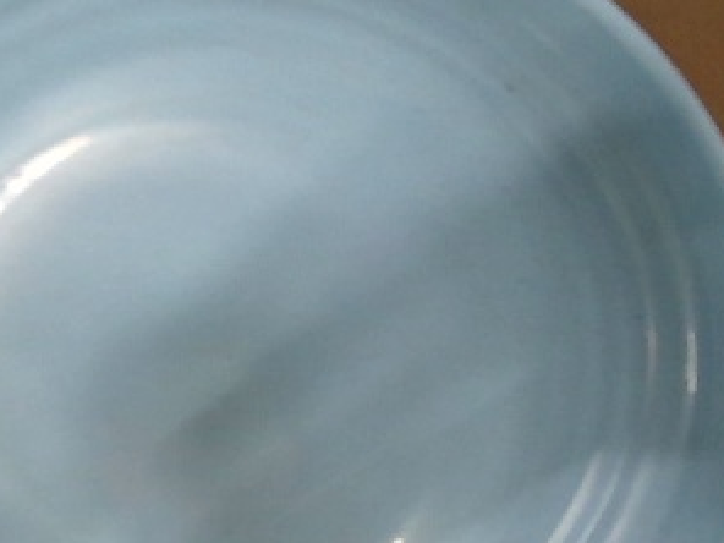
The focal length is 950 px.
### Depth reading at the spot at (138, 387)?
[1] 10 cm [2] 20 cm
2

### Checking: how far is the spot at (265, 37) from my camera right now?
[1] 26 cm [2] 18 cm
2

### Quick one: depth of the spot at (566, 348)?
[1] 20 cm [2] 12 cm
1

### Report the depth value at the spot at (585, 495).
[1] 11 cm [2] 39 cm [3] 20 cm
3

### Determine whether the spot at (624, 441) is located at a distance greater than 10 cm from the camera.
[1] Yes [2] No
1

